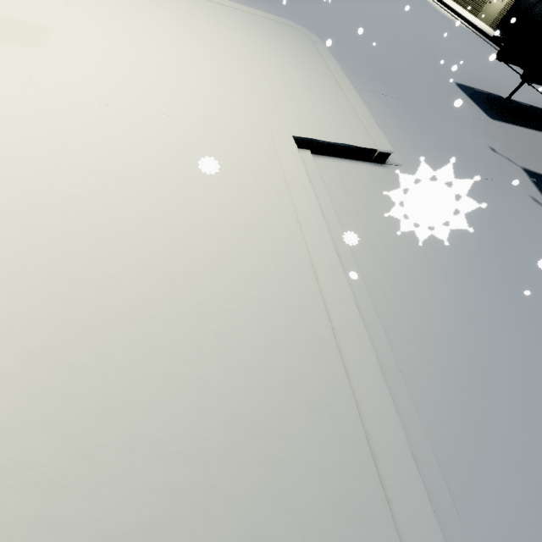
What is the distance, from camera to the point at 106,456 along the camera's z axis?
1.66 m

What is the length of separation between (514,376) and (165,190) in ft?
15.0

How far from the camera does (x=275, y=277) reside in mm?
2721

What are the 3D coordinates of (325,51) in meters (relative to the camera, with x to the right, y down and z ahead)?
(1.35, -5.42, 6.68)

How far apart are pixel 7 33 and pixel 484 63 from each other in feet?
60.2

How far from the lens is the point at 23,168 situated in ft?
8.39

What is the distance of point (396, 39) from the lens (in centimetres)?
1073

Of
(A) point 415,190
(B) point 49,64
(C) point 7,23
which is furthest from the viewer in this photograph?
(C) point 7,23

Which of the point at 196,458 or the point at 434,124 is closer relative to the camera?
the point at 196,458

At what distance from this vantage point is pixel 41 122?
2.94 metres

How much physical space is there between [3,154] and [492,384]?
5.64 m

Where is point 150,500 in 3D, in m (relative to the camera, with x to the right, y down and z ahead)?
(-0.72, 1.36, 1.61)

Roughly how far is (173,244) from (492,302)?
170 inches

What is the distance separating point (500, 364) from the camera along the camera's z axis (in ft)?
10.8

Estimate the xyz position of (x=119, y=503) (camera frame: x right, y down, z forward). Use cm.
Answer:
(-87, 134, 157)

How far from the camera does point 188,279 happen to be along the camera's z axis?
2.43 m

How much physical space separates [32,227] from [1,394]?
4.36ft

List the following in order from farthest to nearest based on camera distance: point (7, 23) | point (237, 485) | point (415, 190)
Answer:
1. point (7, 23)
2. point (237, 485)
3. point (415, 190)

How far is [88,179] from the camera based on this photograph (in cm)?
272

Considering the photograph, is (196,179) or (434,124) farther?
(434,124)

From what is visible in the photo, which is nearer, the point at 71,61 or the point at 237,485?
the point at 237,485

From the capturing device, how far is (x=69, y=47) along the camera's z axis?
151 inches

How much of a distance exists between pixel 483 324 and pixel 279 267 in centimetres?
291
